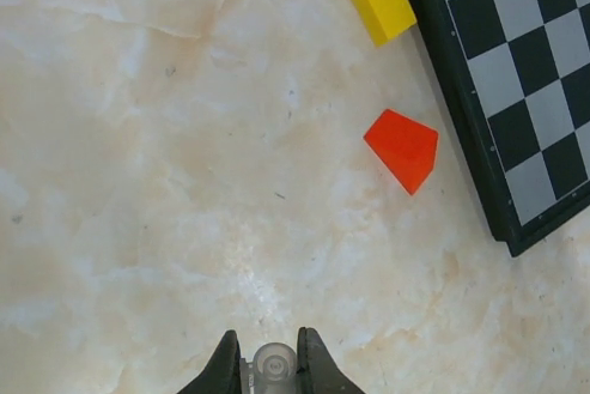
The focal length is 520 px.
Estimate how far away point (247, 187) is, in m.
0.271
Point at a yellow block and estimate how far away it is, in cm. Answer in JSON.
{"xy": [383, 10], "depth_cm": 28.7}
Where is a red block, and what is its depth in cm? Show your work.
Location: (401, 139)
Edge pixels: (378, 118), (430, 170)
Apparent size = sqrt((430 - 378)^2 + (170 - 118)^2) = 74 px
Physical size: about 4.5 cm
Distance = focal length * physical size / apparent size = 520 * 4.5 / 74 = 31.6 cm
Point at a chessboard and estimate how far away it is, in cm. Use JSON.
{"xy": [588, 71], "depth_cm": 34.5}
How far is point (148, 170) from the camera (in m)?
0.250
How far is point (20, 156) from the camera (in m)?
0.227
